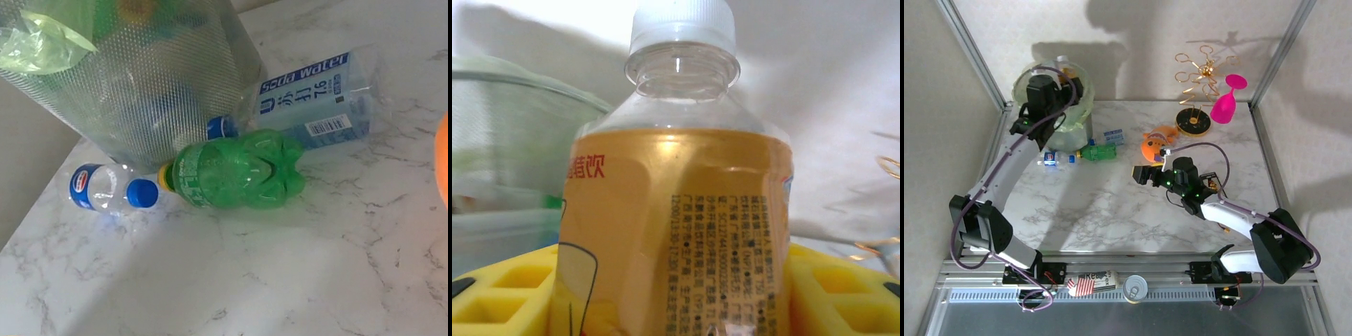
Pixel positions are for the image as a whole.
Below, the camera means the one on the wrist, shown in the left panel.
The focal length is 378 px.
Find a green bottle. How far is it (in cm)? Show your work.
Location: (239, 173)
Edges: (232, 138), (236, 206)
Size in pixels = sqrt((236 - 232)**2 + (206 - 138)**2) = 68 px
Actual size ~ 5.4 cm
Distance from the camera = focal length * actual size / size in pixels = 378 * 5.4 / 68 = 30.0 cm
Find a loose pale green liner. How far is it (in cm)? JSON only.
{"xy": [33, 34], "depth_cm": 26.7}
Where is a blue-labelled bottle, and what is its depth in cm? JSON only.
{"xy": [315, 100], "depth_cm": 27.9}
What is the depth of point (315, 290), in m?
0.26
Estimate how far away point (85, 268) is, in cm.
43.0
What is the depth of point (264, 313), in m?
0.27
